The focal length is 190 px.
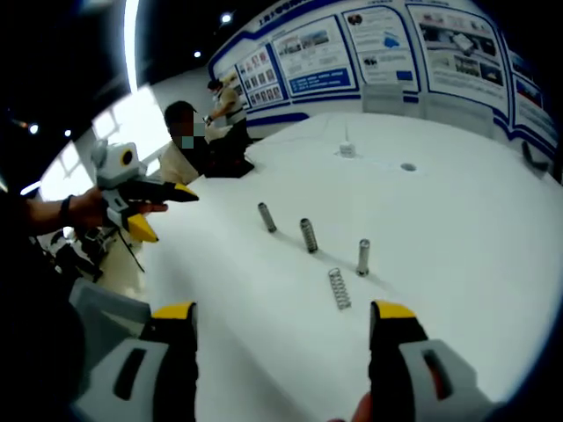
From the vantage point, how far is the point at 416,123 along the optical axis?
58.1 centimetres

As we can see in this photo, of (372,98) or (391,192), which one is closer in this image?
(391,192)

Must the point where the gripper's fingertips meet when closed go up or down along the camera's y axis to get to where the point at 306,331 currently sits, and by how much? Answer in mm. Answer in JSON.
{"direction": "down", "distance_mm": 63}

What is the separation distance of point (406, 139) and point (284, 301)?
0.594 m

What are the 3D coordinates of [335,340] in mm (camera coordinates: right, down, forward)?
(53, 128, 157)

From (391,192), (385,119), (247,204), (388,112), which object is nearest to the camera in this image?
(391,192)

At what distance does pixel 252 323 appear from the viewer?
0.650 feet

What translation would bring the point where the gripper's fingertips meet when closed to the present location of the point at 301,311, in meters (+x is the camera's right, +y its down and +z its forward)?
(0.016, 0.048, 0.070)

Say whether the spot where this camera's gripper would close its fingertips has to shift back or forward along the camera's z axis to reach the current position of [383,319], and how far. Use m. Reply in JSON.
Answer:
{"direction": "back", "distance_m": 0.055}

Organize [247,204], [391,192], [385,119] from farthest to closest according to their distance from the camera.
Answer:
[385,119], [247,204], [391,192]

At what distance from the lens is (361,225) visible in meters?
0.268

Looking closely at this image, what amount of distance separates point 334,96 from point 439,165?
85.12 inches

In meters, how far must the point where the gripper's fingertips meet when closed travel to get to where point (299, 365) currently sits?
0.093

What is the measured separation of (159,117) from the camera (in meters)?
2.958

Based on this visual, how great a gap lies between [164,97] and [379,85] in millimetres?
4197

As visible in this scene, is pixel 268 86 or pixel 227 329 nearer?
pixel 227 329

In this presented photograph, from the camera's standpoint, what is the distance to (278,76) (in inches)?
87.99

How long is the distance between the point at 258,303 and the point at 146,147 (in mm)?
4427

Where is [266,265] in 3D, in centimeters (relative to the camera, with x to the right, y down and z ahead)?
(-2.6, 7.0, 26.3)

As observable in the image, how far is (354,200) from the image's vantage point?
0.320m

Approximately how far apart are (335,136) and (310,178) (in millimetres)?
310

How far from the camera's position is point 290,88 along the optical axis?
7.488 feet

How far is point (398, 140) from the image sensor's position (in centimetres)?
47.3

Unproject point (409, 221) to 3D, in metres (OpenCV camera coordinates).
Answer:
(0.195, 0.006, 0.241)

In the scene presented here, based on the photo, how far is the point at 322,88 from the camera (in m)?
1.955

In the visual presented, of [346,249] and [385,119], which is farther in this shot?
[385,119]

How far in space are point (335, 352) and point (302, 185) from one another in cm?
33.4
